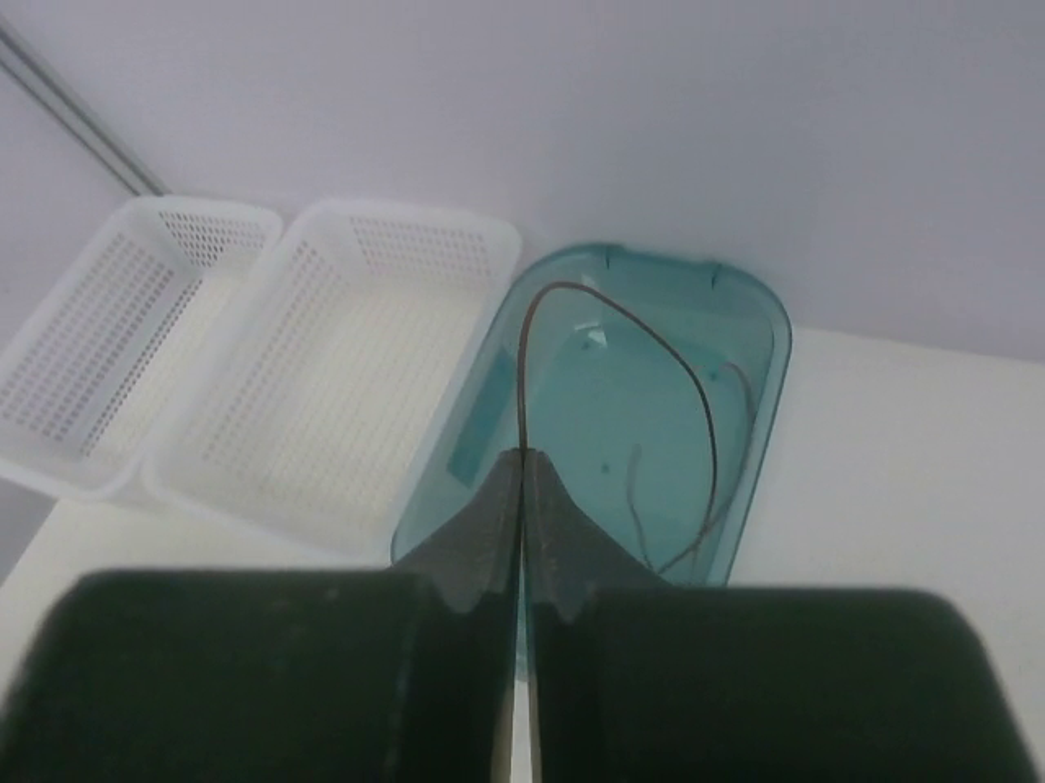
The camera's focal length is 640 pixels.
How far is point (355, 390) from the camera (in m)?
0.680
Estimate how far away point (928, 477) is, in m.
0.526
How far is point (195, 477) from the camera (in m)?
0.587
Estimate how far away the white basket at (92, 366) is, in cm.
68.6
